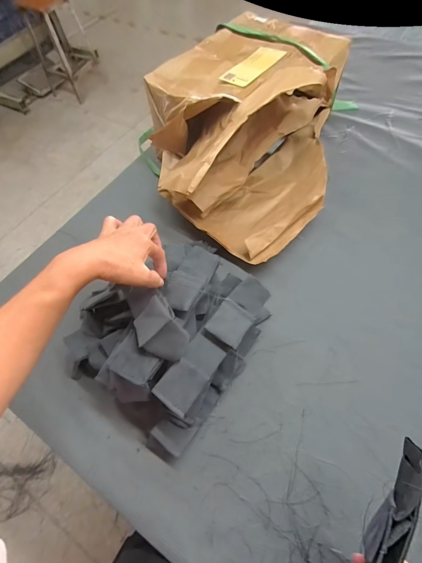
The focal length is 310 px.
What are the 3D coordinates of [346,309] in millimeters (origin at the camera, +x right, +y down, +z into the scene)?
(205, 43, 469)

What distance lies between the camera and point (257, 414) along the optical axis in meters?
0.41

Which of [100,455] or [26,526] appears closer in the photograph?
[100,455]

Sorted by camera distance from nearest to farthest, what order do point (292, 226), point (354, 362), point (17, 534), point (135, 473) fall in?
point (135, 473) → point (354, 362) → point (292, 226) → point (17, 534)

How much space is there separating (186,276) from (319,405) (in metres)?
0.25

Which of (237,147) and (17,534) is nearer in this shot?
(237,147)

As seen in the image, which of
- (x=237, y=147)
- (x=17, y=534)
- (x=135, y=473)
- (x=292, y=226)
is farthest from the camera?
(x=17, y=534)

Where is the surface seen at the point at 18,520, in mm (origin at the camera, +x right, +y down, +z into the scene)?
(-677, 840, 1081)

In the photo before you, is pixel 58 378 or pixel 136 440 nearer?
pixel 136 440

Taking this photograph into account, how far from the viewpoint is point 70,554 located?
40.35 inches

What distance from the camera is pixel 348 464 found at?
375 millimetres

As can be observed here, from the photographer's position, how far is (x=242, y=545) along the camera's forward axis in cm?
34.4

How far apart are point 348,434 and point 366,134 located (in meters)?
0.63

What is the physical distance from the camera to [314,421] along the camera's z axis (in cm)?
40.3

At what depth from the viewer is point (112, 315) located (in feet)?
1.44

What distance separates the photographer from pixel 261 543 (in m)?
0.34

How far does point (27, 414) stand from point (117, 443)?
0.14 metres

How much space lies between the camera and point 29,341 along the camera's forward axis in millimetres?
274

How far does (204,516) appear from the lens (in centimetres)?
35.9

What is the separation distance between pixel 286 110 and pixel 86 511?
135.7 centimetres

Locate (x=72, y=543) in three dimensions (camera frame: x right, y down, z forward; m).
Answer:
(-0.468, 0.888, 1.042)

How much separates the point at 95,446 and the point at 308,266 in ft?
1.37

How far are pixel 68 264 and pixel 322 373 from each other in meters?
0.35
